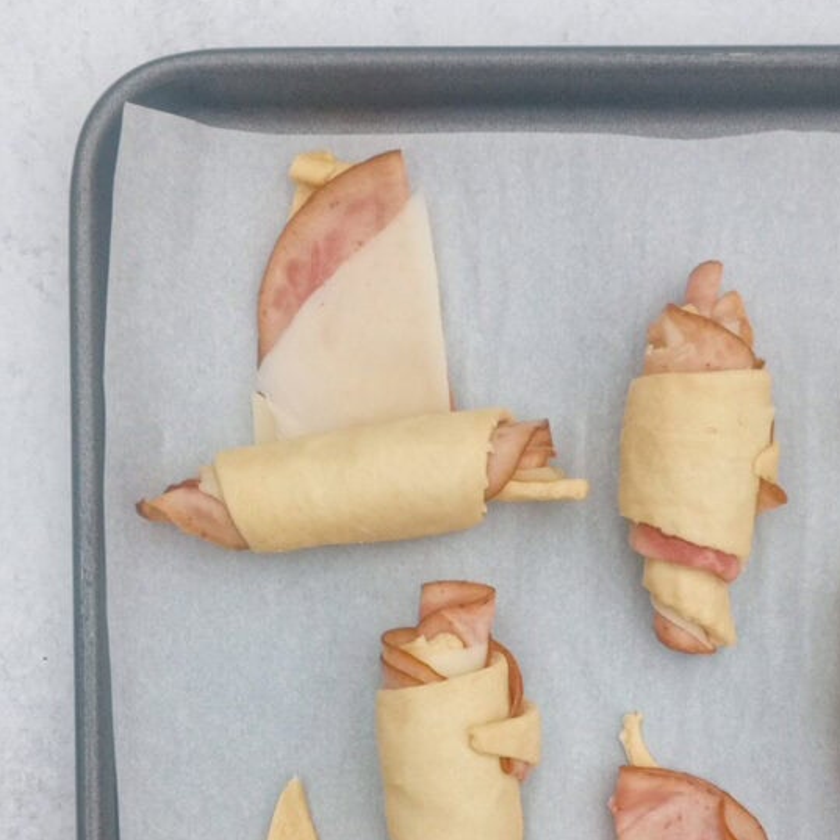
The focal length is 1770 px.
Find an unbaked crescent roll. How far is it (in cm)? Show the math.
Location: (357, 390)
Edges: (354, 543), (363, 161)
Apparent size = sqrt((363 - 354)^2 + (543 - 161)^2) = 382 px
Physical size ≈ 10.2 cm
Depth = focal length * physical size / apparent size = 1770 * 10.2 / 382 = 47.3 cm
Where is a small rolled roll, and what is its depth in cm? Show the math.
Location: (368, 484)
Edges: (140, 513), (582, 481)
Apparent size = sqrt((582 - 140)^2 + (513 - 481)^2) = 443 px
Physical size ≈ 11.6 cm
Depth = focal length * physical size / apparent size = 1770 * 11.6 / 443 = 46.3 cm
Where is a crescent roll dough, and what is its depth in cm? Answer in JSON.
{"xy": [457, 773], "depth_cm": 45.6}
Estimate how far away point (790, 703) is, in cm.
47.7
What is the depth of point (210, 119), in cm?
48.1
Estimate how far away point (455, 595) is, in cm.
46.5
